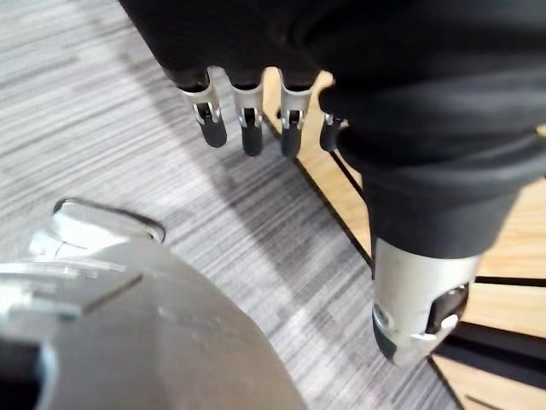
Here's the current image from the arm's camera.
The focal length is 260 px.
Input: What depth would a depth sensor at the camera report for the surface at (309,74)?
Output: 12.0 cm.
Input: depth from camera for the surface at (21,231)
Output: 50.8 cm.
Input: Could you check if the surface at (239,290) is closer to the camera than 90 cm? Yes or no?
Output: Yes.
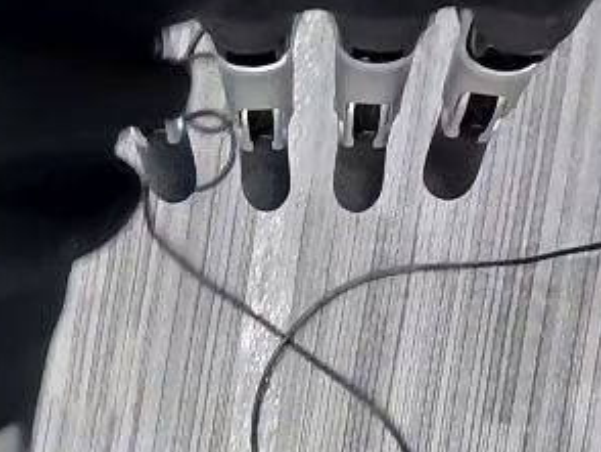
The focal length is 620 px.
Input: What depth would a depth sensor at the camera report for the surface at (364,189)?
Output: 24.1 cm.
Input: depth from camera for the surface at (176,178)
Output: 27.7 cm.
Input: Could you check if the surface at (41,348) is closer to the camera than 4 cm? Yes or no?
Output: No.
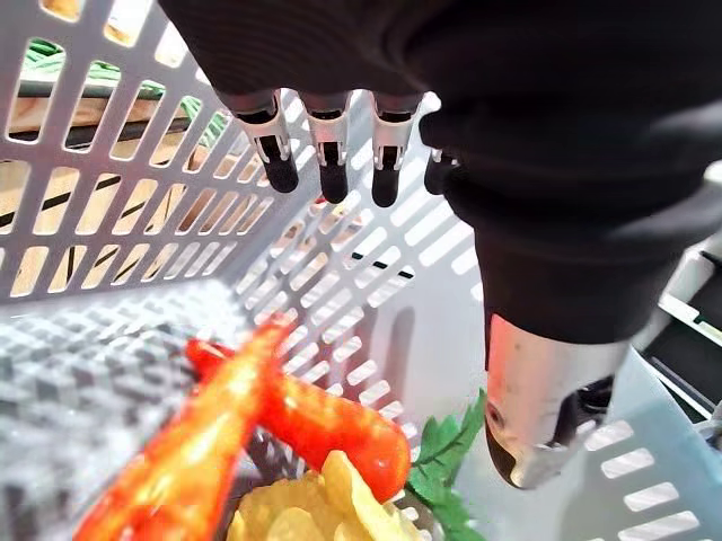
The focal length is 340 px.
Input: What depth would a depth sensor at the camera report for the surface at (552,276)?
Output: 7.8 cm.
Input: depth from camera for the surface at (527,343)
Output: 9.4 cm.
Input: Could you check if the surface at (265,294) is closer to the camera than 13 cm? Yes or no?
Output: No.
